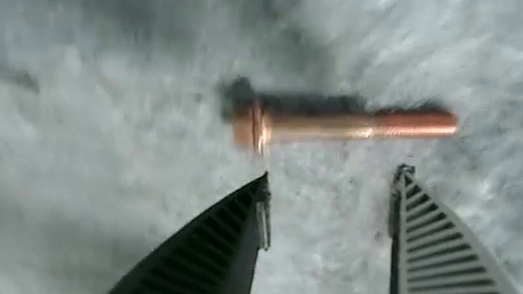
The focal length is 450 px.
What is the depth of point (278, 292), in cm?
19.8
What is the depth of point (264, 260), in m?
0.191
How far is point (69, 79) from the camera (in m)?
0.164
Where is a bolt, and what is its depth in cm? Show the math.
Location: (344, 126)
Edges: (233, 127), (444, 137)
Size in the image = sqrt((444 - 233)^2 + (137 - 127)^2) = 211 px
Actual size: about 7.5 cm
Depth = focal length * actual size / size in the image = 450 * 7.5 / 211 = 16.0 cm
